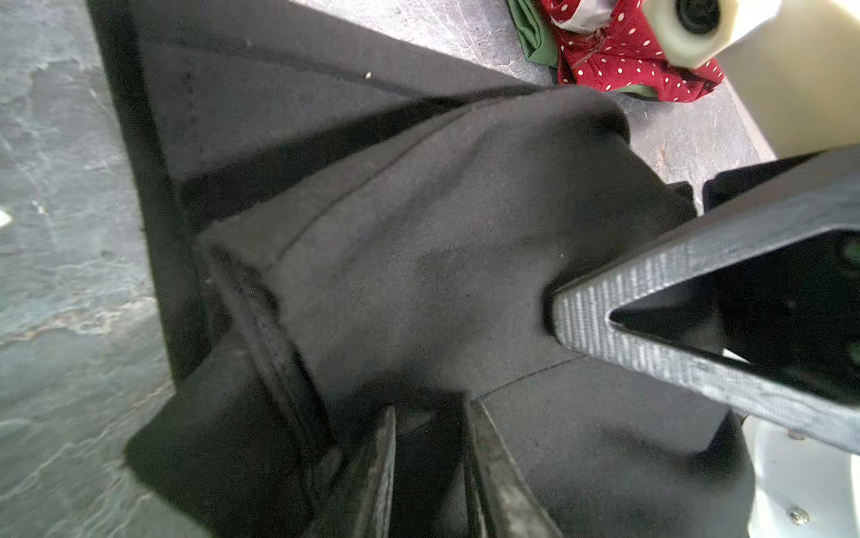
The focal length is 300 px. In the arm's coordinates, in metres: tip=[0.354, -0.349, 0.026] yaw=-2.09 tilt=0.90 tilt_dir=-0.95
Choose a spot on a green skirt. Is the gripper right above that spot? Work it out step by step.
Green skirt: pixel (536, 39)
Spot straight below the gripper: (424, 426)
Gap right in the image ≈ 0.074 m
Gap up in the image ≈ 0.198 m
Image right, in the arm's axes = (cos(yaw), sin(yaw)) = (cos(-2.09), sin(-2.09)) = (-0.496, -0.868)
Image up, in the arm's axes = (-sin(yaw), cos(yaw)) = (0.868, -0.496)
Move = gap right · image right + gap up · image up = 0.074 · (-0.496, -0.868) + 0.198 · (0.868, -0.496) = (0.135, -0.162) m
Goal = tip + move = (0.354, -0.349) + (0.135, -0.162) = (0.489, -0.511) m
Length of the move = √(0.135² + (-0.162)²) = 0.211 m
Lined up (within 0.02 m)? 0.211 ≥ 0.02, so no
